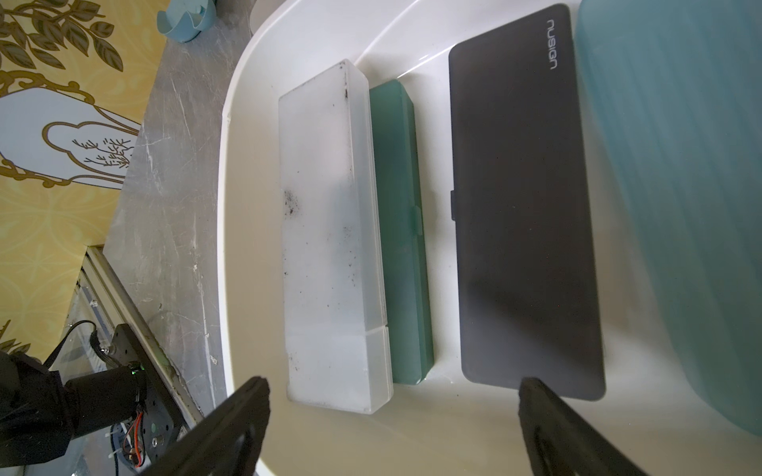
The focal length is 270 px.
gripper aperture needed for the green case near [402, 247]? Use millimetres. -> 30 millimetres
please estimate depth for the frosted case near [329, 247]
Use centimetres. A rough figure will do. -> 18 centimetres
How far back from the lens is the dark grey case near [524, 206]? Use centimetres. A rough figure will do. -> 15 centimetres
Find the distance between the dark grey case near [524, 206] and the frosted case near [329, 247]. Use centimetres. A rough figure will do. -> 12 centimetres
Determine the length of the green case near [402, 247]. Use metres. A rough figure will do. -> 0.20 metres
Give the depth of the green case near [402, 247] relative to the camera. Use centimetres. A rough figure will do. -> 18 centimetres
